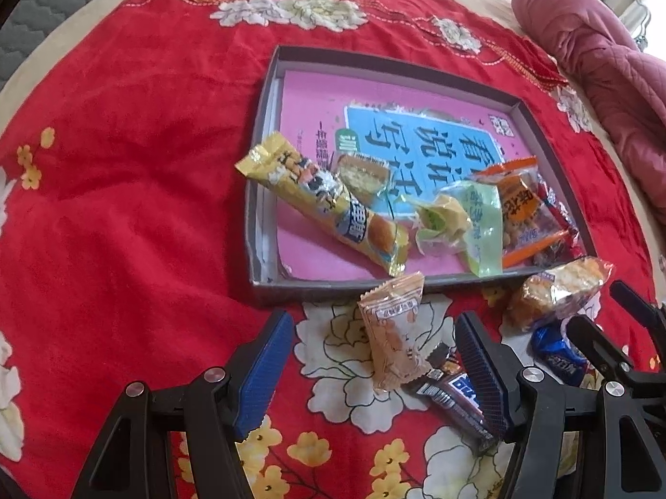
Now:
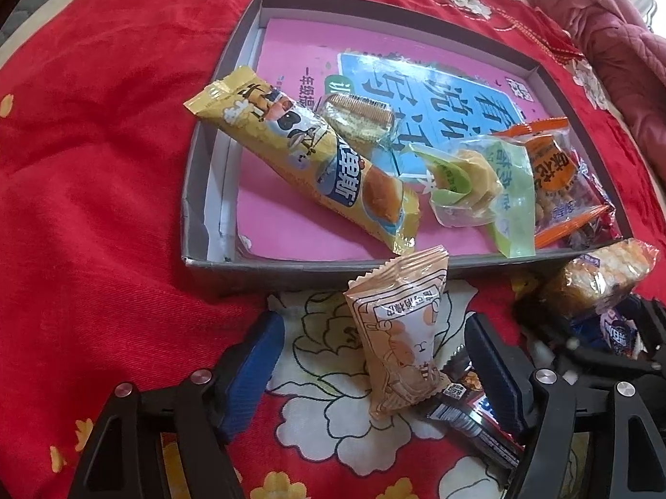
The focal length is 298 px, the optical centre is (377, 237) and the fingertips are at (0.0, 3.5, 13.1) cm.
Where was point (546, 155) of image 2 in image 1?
[513, 192]
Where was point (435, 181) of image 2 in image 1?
[420, 219]
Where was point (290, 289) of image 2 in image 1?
[318, 300]
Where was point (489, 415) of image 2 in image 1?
[461, 393]
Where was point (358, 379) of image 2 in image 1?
[366, 364]
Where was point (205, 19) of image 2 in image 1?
[229, 69]
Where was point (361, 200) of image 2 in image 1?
[367, 239]
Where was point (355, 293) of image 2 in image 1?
[364, 302]
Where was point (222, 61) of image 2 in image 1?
[257, 124]
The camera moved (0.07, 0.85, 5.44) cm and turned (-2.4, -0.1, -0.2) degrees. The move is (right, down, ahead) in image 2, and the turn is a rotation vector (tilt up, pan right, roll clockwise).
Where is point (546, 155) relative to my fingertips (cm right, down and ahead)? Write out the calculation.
Same point in image 1: (513, 192)
Lens distortion: too large to triangulate
Depth ≈ 17.2 cm
Right of the camera ≈ 11.4 cm
Down from the camera ≈ -5.6 cm
Offset = (right, down, depth) - fingertips = (11.4, -5.6, 17.2) - (0.0, 3.5, 13.1) = (11.4, -9.1, 4.1) cm
If I closed now, would that point be between the fingertips? no
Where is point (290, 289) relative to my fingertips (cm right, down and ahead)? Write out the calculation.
Same point in image 1: (318, 300)
Lens distortion: small
Without the rotation = (318, 300) rotated by (2.4, 0.1, 0.2) degrees = (319, 287)
Disparity in x = 319 - 290 = 29 px
Pixels from centre = 319 - 377 = -58 px
Depth = (focal length · move right - pixels from centre · move ahead) / disparity = (298 · 0.07 - (-58) · 5.44) / 29 = (20.86 - (-315.52)) / 29 = 336.38 / 29 = 11.6 cm
Right of the camera ≈ -3.6 cm
Down from the camera ≈ 2.1 cm
Offset = (right, down, depth) - fingertips = (-3.6, 2.1, 11.6) - (0.0, 3.5, 13.1) = (-3.6, -1.4, -1.5) cm
If I closed now, would that point be between the fingertips? maybe
